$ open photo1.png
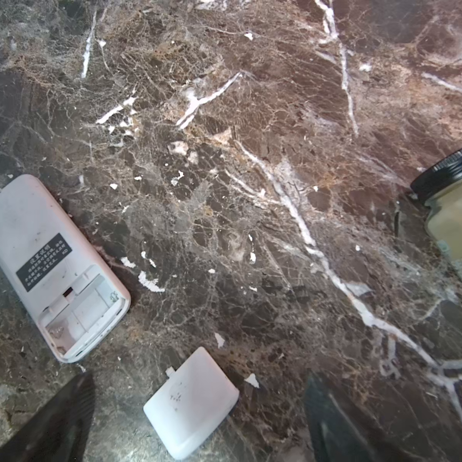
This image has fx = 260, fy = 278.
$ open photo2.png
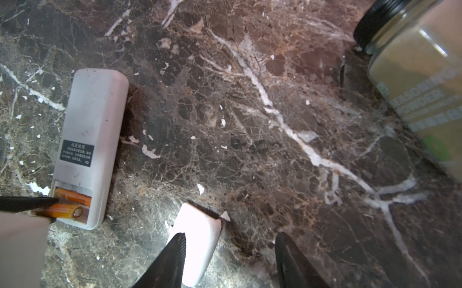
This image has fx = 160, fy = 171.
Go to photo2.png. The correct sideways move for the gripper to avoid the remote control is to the right.
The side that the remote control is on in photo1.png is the left.
